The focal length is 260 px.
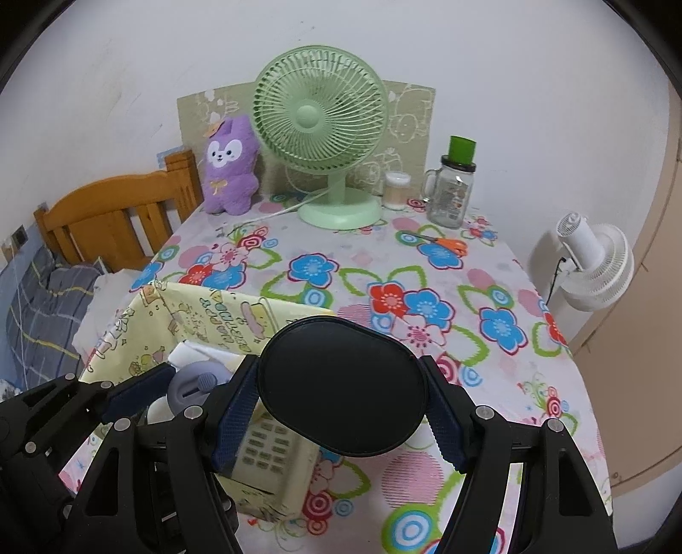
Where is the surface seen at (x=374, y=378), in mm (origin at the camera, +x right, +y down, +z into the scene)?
(15, 36, 103)

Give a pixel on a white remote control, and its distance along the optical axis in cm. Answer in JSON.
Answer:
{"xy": [273, 455], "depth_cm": 17.6}

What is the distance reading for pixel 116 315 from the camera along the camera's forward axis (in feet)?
1.00

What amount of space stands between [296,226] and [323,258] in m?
0.12

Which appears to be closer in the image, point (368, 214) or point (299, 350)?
point (299, 350)

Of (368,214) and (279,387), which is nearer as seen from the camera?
(279,387)

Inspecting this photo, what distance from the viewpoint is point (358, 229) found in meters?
0.48

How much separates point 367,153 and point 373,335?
0.34 m

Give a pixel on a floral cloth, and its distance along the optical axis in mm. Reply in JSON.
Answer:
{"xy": [427, 273], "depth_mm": 388}

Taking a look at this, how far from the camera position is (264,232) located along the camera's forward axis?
0.47m

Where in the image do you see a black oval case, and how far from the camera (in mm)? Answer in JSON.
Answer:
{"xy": [342, 385], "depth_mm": 103}

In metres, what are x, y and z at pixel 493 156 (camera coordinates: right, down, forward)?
(0.385, -0.339, 0.507)

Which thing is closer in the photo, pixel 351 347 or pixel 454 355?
pixel 351 347

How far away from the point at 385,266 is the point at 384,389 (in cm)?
31.3

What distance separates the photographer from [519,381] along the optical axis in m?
0.25

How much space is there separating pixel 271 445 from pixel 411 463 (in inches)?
4.92

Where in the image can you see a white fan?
(596,267)

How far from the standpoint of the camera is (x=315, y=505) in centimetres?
16.7

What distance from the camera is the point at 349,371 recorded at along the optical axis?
0.350 feet

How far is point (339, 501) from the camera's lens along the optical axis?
0.17 m

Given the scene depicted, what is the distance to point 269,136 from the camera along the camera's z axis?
355mm
